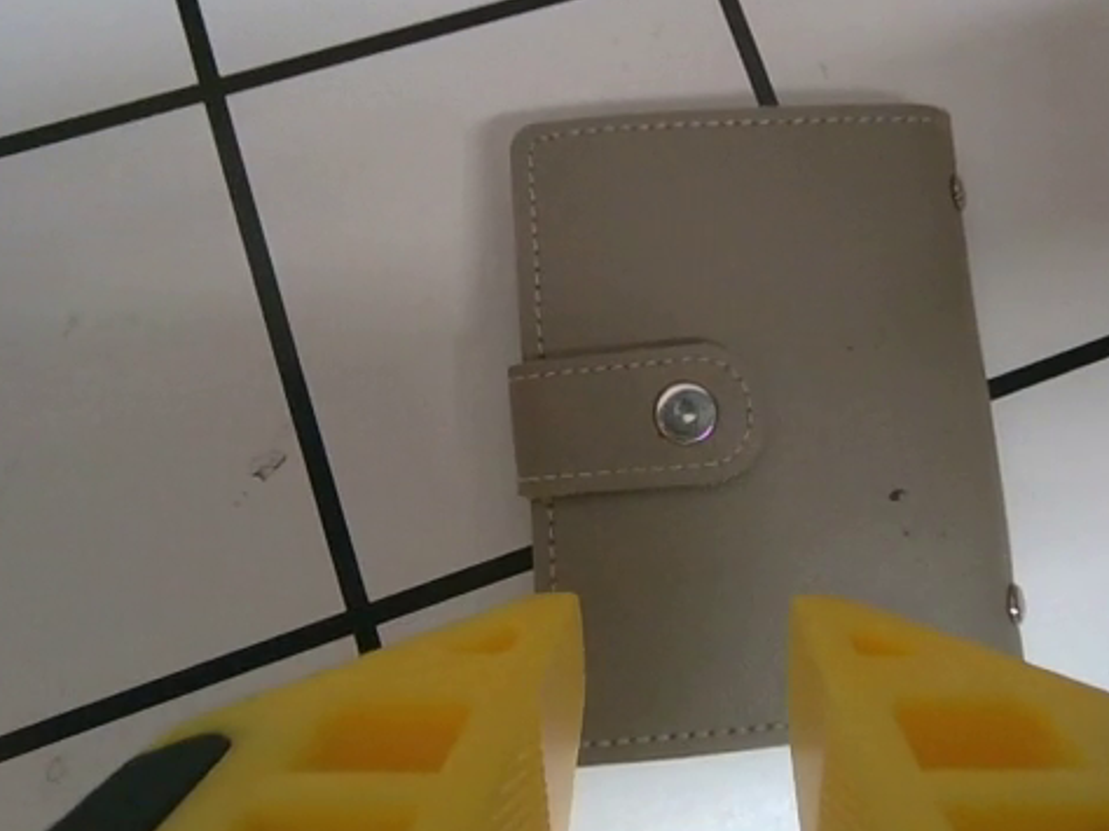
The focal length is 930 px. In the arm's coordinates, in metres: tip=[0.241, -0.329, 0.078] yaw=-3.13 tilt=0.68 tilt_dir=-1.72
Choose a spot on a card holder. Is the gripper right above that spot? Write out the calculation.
Card holder: at (759, 342)
Going straight down, the gripper lands at: (636, 585)
Gap right in the image ≈ 0.020 m
Gap up in the image ≈ 0.041 m
Image right, in the arm's axes = (cos(yaw), sin(yaw)) = (cos(-3.13), sin(-3.13)) = (-1.000, -0.012)
Image up, in the arm's axes = (-sin(yaw), cos(yaw)) = (0.012, -1.000)
Move = gap right × image right + gap up × image up = 0.020 × (-1.000, -0.012) + 0.041 × (0.012, -1.000) = (-0.020, -0.041) m
New position = tip + move = (0.241, -0.329) + (-0.020, -0.041) = (0.221, -0.370) m
Distance to move = √((-0.020)² + (-0.041)²) = 0.046 m
Lined up (within 0.02 m)? 0.046 ≥ 0.02, so no
